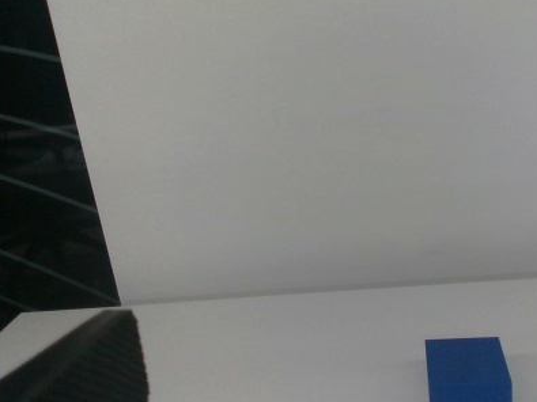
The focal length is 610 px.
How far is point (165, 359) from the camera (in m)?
0.51
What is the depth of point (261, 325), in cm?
54.1
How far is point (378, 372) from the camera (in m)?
0.46
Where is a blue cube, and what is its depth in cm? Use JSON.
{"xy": [469, 375], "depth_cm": 37.0}
